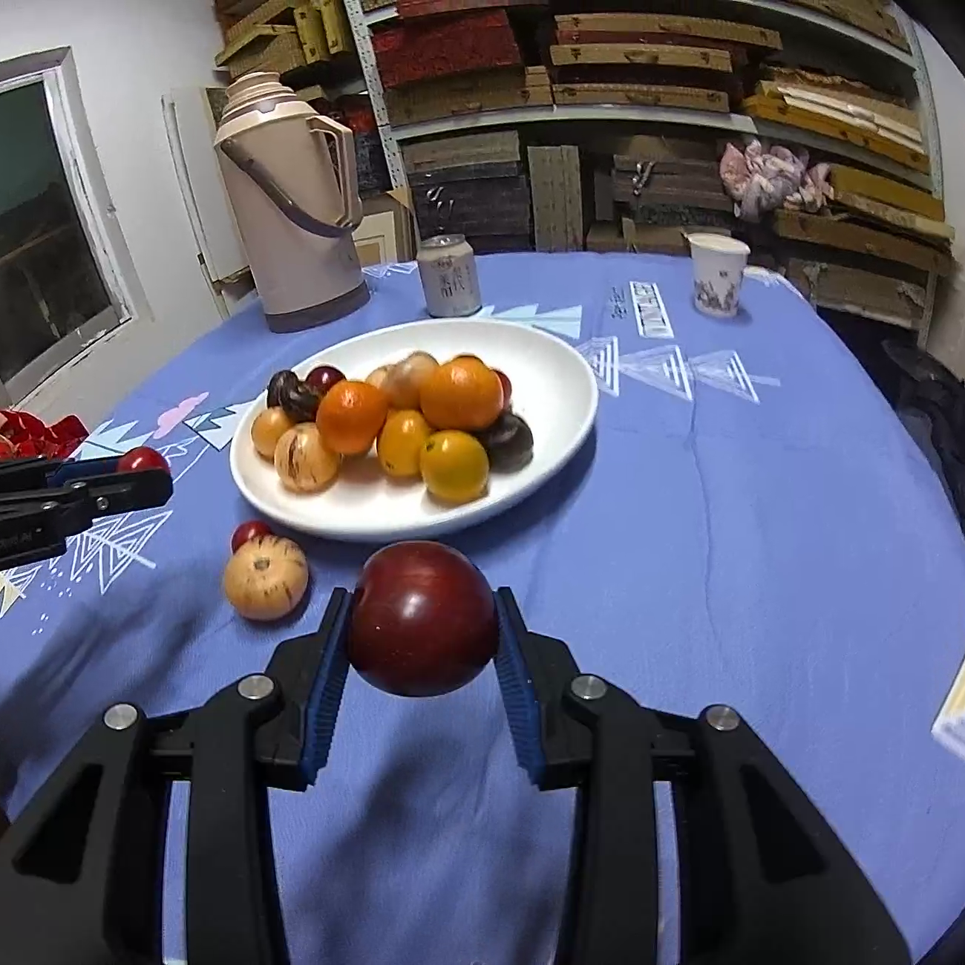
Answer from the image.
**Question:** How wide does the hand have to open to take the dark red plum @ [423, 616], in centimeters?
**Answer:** 3.6 cm

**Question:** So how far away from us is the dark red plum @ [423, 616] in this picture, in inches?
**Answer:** 4.0 in

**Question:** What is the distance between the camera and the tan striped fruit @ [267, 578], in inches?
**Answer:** 8.5 in

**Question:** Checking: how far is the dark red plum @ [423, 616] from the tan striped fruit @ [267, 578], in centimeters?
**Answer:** 13.8 cm

